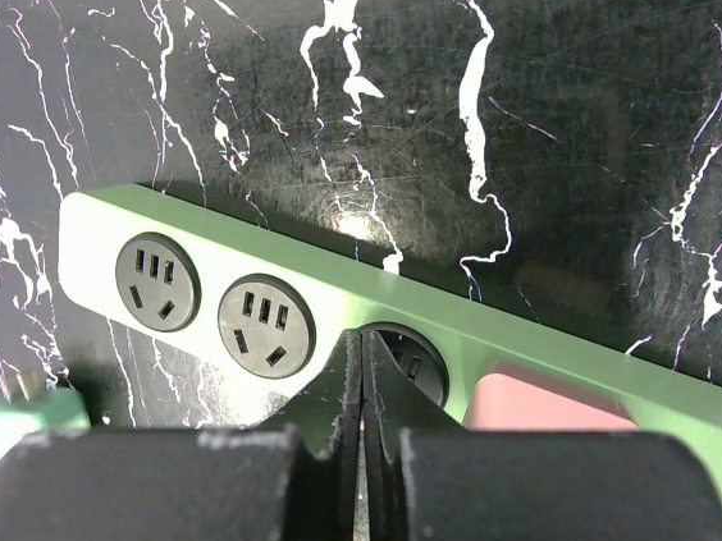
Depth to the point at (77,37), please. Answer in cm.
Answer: Maybe 20.0 centimetres.
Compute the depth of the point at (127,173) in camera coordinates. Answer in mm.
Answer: Roughly 208 millimetres from the viewpoint.
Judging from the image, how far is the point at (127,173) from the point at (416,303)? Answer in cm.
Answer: Somewhere around 13.5 centimetres.
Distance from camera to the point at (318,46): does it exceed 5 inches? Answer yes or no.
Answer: Yes
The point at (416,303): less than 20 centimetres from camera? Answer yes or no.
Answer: Yes
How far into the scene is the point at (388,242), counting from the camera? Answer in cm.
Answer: Roughly 17.5 centimetres from the viewpoint.
